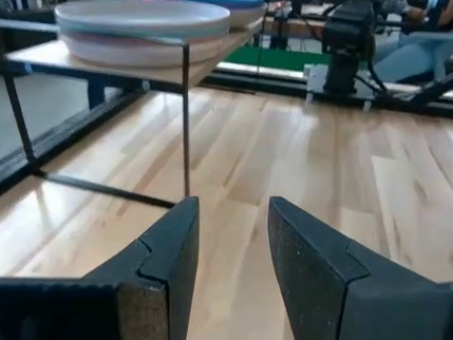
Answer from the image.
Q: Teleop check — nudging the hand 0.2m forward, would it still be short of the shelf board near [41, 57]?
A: yes
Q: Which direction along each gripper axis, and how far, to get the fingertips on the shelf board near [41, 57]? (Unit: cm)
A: 17.8cm to the left / 2.9cm up / 25.9cm forward
